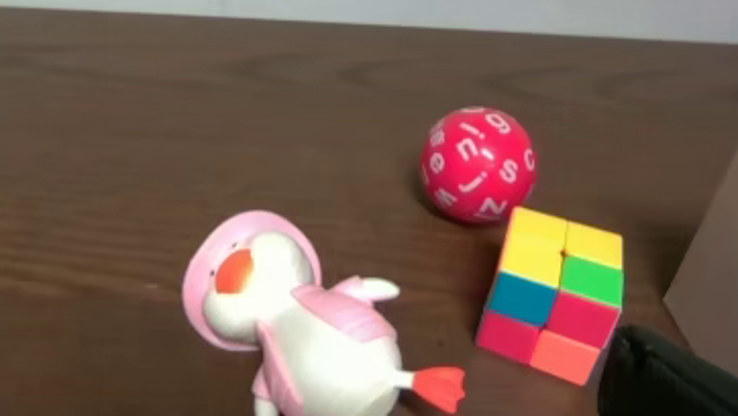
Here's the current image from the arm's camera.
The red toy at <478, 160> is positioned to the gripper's right.
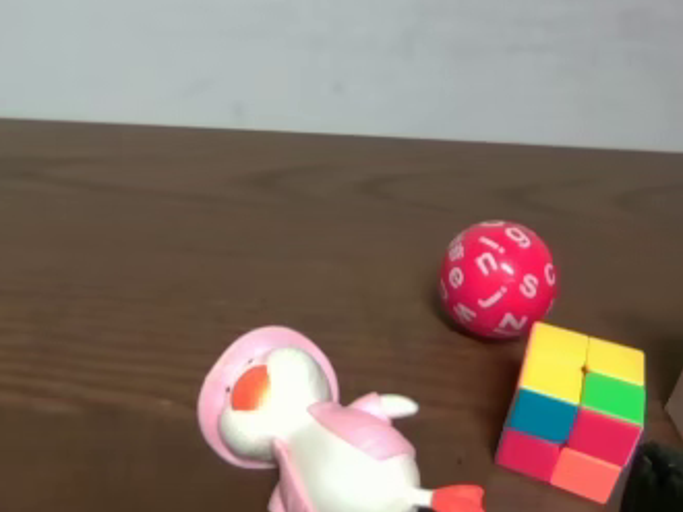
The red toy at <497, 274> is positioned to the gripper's right.
